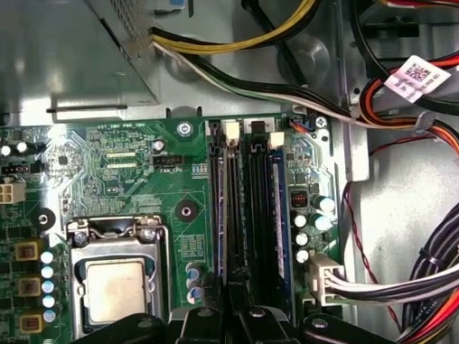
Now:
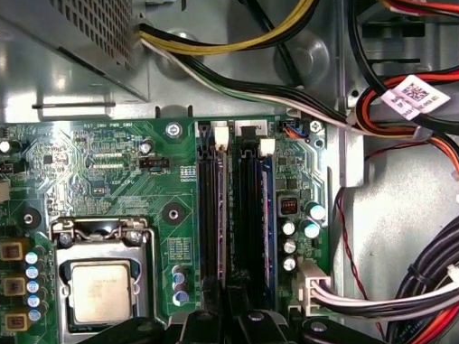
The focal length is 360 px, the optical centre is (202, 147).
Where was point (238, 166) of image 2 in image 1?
[249, 162]
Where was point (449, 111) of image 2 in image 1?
[450, 89]
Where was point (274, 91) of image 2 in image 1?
[280, 89]
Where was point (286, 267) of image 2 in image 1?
[299, 260]
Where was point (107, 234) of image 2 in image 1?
[122, 232]
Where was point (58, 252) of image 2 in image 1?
[73, 251]
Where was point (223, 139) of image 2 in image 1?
[234, 134]
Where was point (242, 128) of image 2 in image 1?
[252, 124]
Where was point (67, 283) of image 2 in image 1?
[82, 282]
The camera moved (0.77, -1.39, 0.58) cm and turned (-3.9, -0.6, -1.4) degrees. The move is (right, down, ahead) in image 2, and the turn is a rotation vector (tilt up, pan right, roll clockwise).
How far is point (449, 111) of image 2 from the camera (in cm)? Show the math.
Same point in image 1: (450, 89)
Lens distortion: small
Without the rotation = (450, 89) rotated by (3.9, 0.6, 1.4) degrees = (461, 69)
Parallax in y = 69 - 111 = -42 px
Pixels from centre = 69 - 147 = -78 px
Depth = (focal length · move down - pixels from centre · move ahead) / parallax = (360 · (-1.39) - (-78) · 0.58) / (-42) = (-500.4 - (-45.24)) / (-42) = -455.16 / (-42) = 10.8 cm
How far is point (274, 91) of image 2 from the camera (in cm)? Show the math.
Same point in image 1: (280, 89)
Lens distortion: small
Without the rotation = (280, 89) rotated by (3.9, 0.6, 1.4) degrees = (287, 65)
Parallax in y = 65 - 91 = -26 px
Pixels from centre = 65 - 147 = -82 px
Depth = (focal length · move down - pixels from centre · move ahead) / parallax = (360 · (-1.39) - (-82) · 0.58) / (-26) = (-500.4 - (-47.56)) / (-26) = -452.84 / (-26) = 17.4 cm
